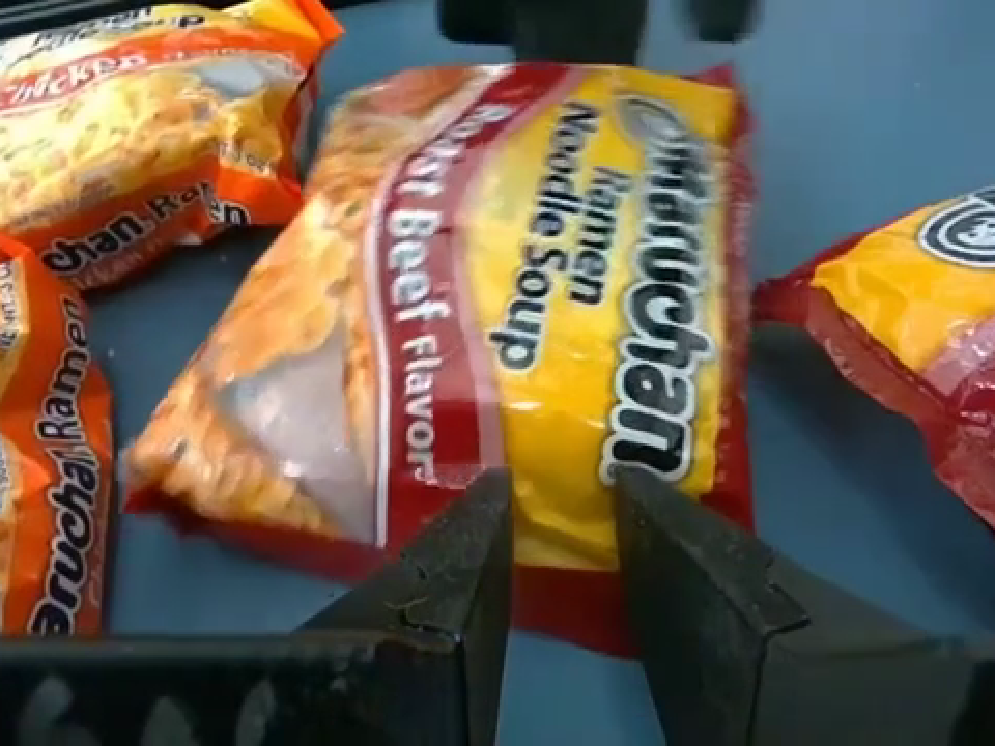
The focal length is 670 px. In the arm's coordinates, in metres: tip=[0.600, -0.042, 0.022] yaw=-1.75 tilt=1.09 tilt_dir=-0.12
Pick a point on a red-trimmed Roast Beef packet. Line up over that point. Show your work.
Red-trimmed Roast Beef packet: at (521, 311)
Going straight down, the gripper lands at: (567, 496)
Error right in the image ≈ -0.005 m
Error up in the image ≈ 0.024 m
Image right, in the arm's axes = (cos(yaw), sin(yaw)) = (cos(-1.75), sin(-1.75)) = (-0.178, -0.984)
Image up, in the arm's axes = (-sin(yaw), cos(yaw)) = (0.984, -0.178)
Move = error right · image right + error up · image up = -0.005 · (-0.178, -0.984) + 0.024 · (0.984, -0.178) = (0.025, 0.001) m
New position = tip + move = (0.600, -0.042) + (0.025, 0.001) = (0.625, -0.041) m
Length of the move = √(0.025² + 0.001²) = 0.025 m
Lined up already (within 0.02 m)? 0.025 ≥ 0.02, so no
